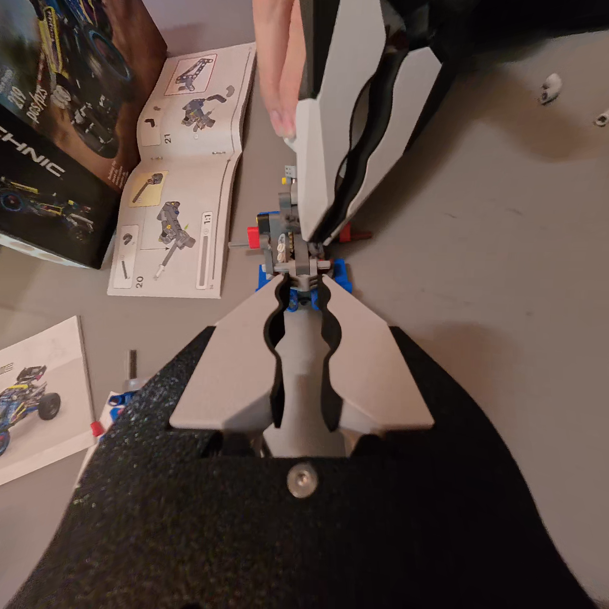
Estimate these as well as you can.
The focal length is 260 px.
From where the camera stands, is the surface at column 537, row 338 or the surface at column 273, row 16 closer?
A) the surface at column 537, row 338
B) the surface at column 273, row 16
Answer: B) the surface at column 273, row 16
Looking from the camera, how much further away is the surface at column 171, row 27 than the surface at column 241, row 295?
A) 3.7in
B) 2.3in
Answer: A) 3.7in
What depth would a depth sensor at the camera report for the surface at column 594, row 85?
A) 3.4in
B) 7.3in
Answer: B) 7.3in
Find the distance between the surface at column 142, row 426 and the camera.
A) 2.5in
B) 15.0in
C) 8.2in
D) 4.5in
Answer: A) 2.5in
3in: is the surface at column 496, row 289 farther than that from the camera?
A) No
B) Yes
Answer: B) Yes
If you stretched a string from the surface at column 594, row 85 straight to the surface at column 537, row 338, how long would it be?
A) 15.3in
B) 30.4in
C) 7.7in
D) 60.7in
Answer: C) 7.7in
